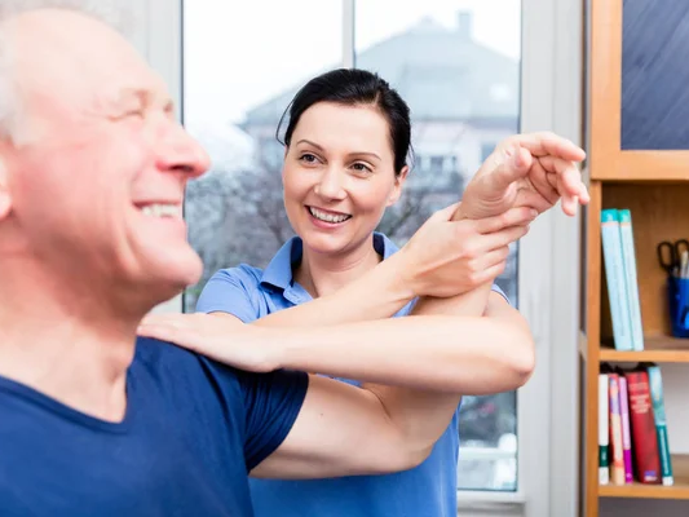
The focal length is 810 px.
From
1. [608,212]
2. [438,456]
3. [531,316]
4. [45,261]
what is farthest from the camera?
[531,316]

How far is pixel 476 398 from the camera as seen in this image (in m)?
2.89

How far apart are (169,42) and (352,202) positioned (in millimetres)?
1650

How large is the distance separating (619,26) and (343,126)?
1140mm

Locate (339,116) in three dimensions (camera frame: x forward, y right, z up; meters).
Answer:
(1.50, -0.01, 0.26)

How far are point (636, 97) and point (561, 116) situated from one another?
386 millimetres

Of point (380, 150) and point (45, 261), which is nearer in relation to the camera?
point (45, 261)

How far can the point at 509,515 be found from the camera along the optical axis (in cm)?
283

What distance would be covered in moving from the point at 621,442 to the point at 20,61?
208 centimetres

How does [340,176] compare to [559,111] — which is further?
[559,111]

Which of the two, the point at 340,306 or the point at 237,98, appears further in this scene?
the point at 237,98

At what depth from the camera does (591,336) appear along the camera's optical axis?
2.30 meters

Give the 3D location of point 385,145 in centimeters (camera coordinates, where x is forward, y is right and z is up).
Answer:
(154, 8, 21)

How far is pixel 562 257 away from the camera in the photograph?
2.71 meters

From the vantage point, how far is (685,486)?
2299mm

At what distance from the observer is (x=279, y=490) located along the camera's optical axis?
1.35 metres

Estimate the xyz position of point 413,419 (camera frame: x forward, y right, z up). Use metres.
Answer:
(1.12, 0.09, -0.22)

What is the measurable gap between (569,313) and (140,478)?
219cm

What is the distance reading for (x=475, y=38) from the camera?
281 cm

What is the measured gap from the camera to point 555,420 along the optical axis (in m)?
2.75

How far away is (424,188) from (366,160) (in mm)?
1330

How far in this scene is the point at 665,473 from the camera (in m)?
2.32

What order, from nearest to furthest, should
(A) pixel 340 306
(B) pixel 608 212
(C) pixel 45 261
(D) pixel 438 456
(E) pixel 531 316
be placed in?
1. (C) pixel 45 261
2. (A) pixel 340 306
3. (D) pixel 438 456
4. (B) pixel 608 212
5. (E) pixel 531 316
